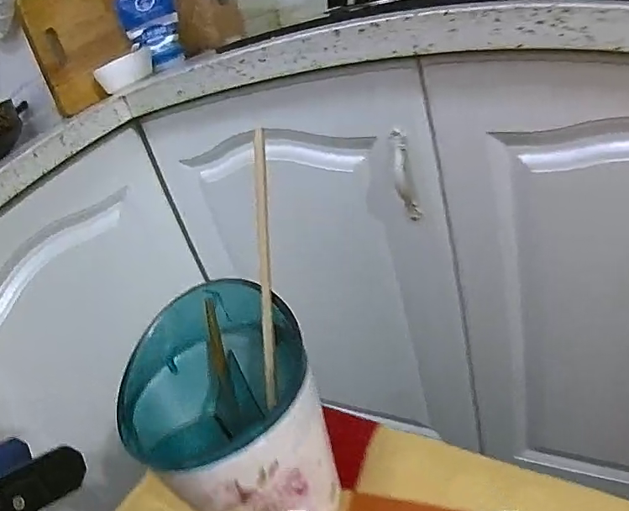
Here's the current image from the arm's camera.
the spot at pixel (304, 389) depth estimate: 26.2 cm.
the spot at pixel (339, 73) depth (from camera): 53.4 cm.
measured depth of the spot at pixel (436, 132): 51.7 cm.
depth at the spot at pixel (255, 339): 32.5 cm.
